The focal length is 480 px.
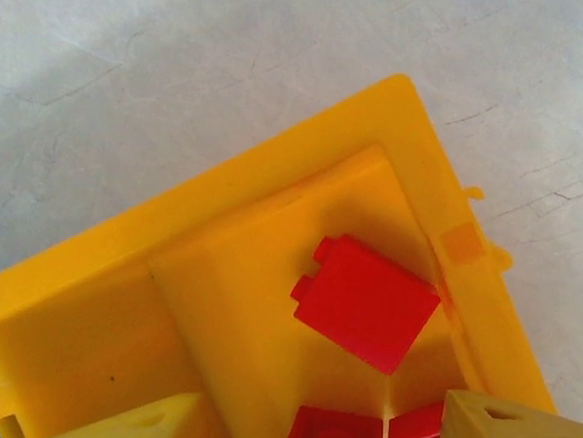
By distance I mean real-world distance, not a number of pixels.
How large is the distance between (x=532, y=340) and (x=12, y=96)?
22.0 centimetres

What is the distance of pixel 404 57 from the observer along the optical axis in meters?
0.163

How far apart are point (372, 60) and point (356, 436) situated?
13.1 cm

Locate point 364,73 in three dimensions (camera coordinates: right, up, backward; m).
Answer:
(0.025, 0.051, -0.167)

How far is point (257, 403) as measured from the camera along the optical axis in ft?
0.597

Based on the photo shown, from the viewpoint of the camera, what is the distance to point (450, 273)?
0.094 m

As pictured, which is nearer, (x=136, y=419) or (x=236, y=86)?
(x=136, y=419)

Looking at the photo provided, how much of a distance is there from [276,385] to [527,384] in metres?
0.106

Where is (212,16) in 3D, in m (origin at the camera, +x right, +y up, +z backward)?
(-0.028, 0.073, -0.177)

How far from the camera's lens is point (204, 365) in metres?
0.186

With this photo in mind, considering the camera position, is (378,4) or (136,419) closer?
(136,419)

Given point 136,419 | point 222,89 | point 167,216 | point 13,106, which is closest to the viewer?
point 136,419

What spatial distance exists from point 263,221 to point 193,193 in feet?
0.242

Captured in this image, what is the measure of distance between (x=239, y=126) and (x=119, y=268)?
8.5 cm

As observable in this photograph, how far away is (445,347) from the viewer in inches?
6.50

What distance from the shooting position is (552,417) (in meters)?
0.074

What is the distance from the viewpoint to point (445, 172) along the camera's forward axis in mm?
91

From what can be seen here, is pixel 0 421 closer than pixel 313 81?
Yes

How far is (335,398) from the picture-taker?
0.175 metres

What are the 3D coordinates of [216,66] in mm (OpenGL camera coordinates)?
(-27, 56, -178)

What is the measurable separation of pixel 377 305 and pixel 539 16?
0.108 m

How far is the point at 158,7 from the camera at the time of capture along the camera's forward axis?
0.596 ft

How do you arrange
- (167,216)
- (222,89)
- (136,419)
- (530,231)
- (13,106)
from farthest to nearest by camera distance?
(13,106) > (222,89) > (530,231) > (167,216) > (136,419)
